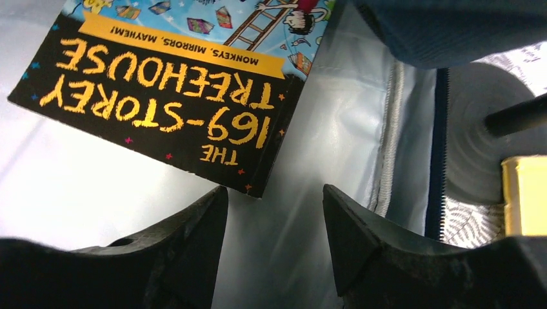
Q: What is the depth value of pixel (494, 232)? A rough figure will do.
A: 8 inches.
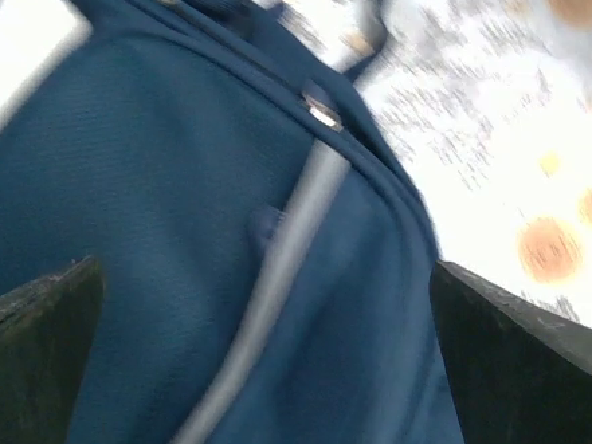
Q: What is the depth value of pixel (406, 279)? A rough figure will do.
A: 8 inches.
